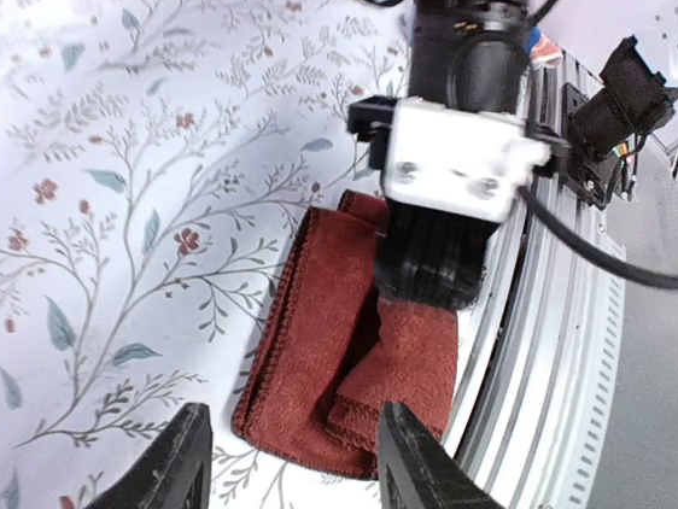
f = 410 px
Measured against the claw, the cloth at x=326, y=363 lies right.
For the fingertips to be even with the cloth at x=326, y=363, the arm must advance 0.087 m.
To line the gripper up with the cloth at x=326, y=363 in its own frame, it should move 0.016 m right and 0.069 m down.
